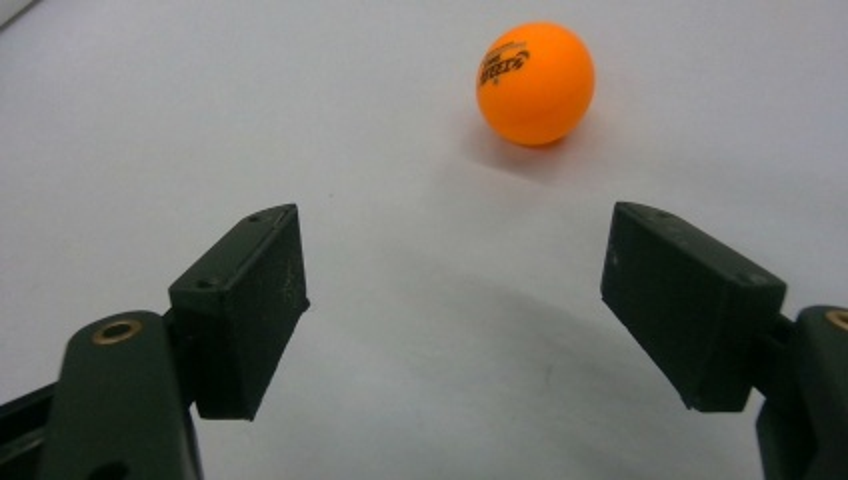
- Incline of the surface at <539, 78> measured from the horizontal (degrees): 44°
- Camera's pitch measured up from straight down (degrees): 31°
